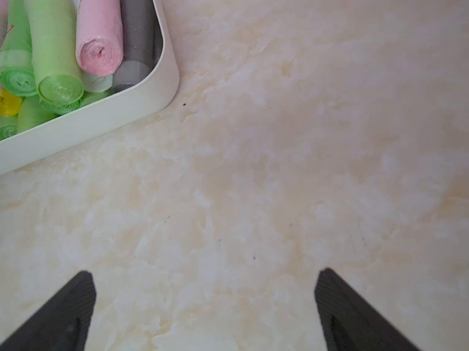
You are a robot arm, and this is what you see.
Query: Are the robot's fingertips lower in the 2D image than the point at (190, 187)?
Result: Yep.
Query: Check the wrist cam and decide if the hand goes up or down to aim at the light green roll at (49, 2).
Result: up
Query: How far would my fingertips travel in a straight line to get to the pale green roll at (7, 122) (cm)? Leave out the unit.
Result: 39.4
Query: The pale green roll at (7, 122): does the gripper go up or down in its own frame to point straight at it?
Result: down
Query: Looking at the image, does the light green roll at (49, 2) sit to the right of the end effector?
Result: Nope.
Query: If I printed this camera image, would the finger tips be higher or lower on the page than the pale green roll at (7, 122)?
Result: Lower.
